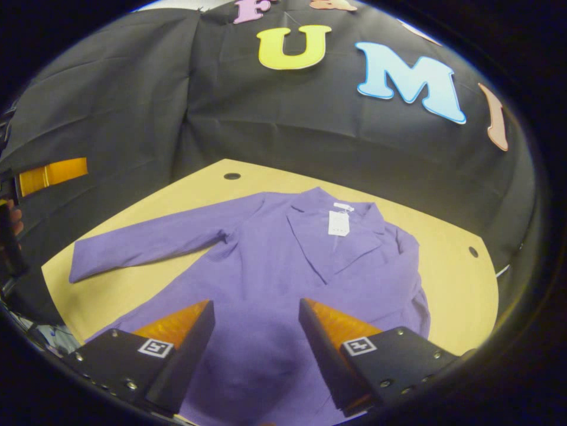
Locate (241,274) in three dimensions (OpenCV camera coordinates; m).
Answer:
(-0.057, 0.098, 0.248)

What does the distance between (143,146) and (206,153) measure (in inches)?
14.28

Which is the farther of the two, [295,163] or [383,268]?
[295,163]

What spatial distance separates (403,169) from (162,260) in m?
0.682

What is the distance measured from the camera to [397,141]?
0.472m

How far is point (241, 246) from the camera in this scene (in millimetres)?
294

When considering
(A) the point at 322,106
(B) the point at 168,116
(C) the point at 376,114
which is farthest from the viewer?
(B) the point at 168,116

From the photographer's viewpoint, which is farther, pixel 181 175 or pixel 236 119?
pixel 181 175

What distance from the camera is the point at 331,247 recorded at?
331 millimetres

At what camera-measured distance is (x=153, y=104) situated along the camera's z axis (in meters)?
0.619

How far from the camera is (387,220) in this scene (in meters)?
0.457

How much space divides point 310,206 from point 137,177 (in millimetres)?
947

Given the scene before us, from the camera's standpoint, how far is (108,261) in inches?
8.05

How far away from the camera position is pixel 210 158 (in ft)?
2.718

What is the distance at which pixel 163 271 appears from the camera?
0.787 ft

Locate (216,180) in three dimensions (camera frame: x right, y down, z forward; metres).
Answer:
(-0.202, -0.115, 0.544)

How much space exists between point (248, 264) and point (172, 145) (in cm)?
87.7

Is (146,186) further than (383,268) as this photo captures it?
Yes

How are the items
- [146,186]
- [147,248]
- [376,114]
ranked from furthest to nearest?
[146,186], [376,114], [147,248]

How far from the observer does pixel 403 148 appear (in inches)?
18.66

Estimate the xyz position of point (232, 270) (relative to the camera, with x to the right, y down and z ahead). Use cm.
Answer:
(-7.2, 9.5, 25.6)

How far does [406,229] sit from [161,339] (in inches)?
21.11

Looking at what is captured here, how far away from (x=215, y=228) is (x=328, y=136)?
0.484m
